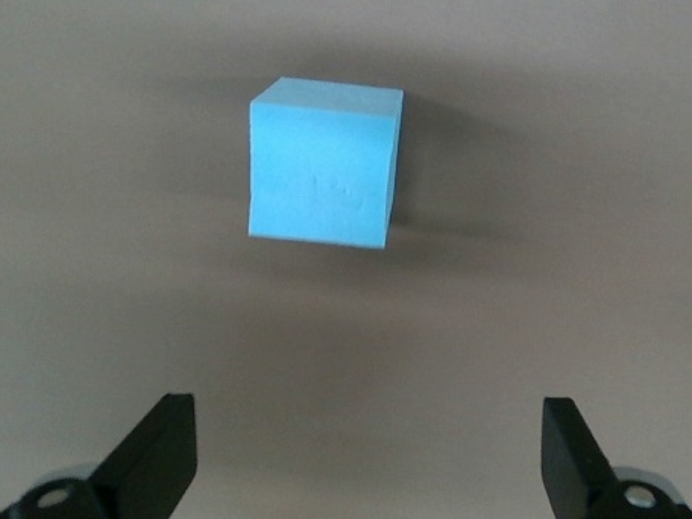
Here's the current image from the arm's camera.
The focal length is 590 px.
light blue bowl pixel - Not in the image
blue block pixel - (325, 169)
